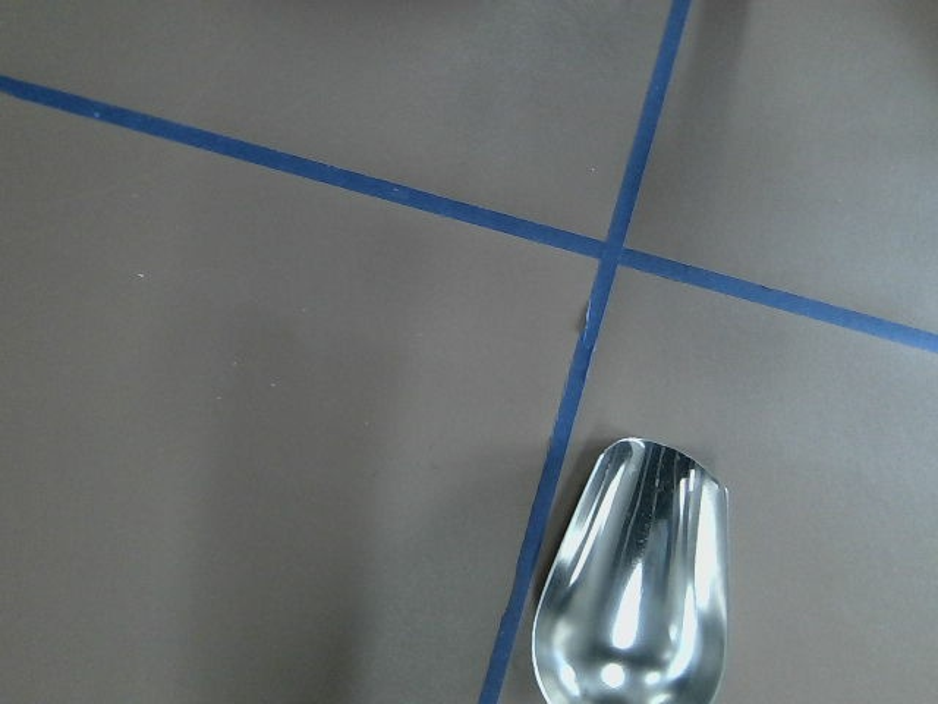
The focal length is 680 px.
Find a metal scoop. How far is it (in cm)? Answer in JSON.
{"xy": [630, 622], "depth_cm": 35.0}
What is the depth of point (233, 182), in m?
0.363
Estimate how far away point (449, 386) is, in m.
0.366
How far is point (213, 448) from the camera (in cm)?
36.2
